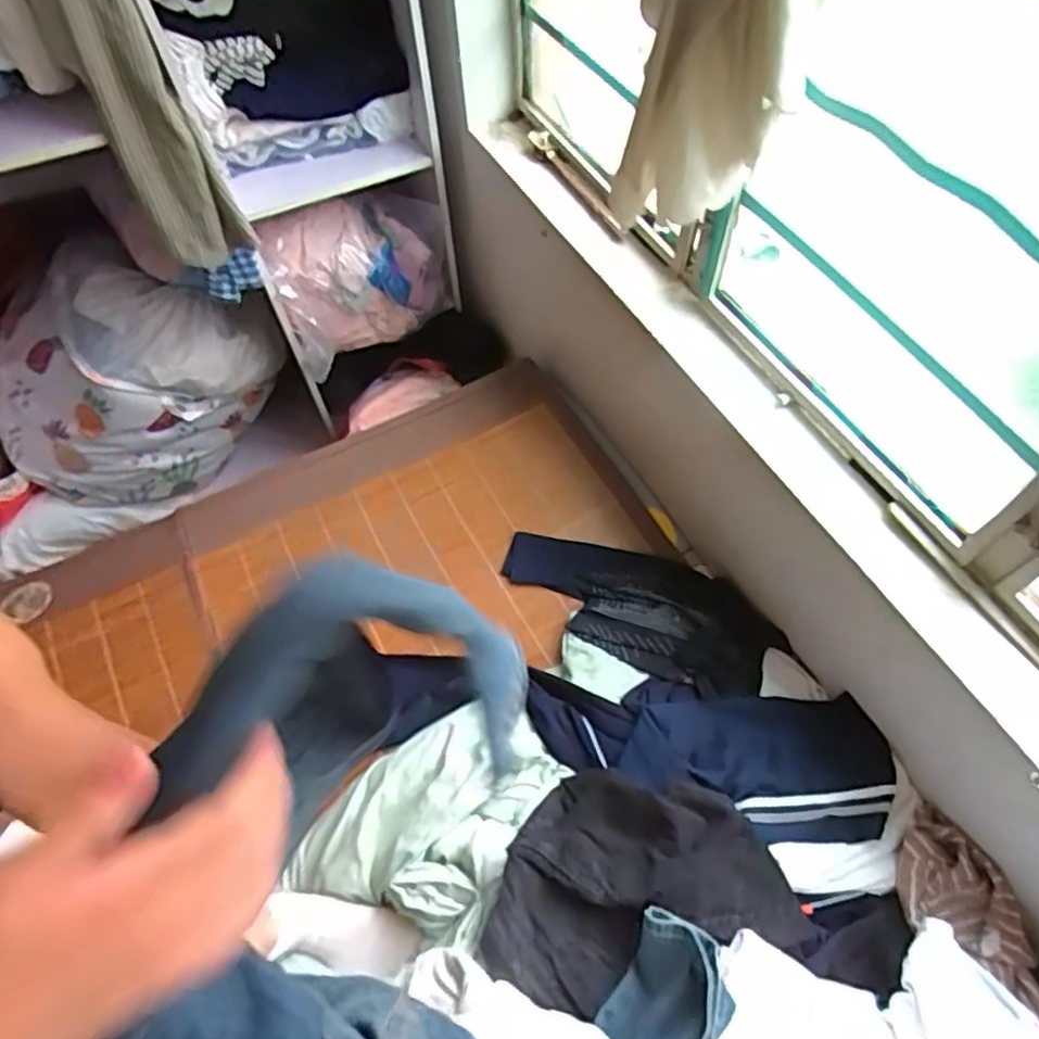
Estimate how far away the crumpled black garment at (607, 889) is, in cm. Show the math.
Endpoints: (480, 935), (812, 935)
Physical span ≈ 41.8 cm
Span in the image = 812 − 480 = 332 px
Focal length ≈ 680 px
Depth = focal length × physical span / span in the image = 680 × 41.8 / 332 = 85.6 cm
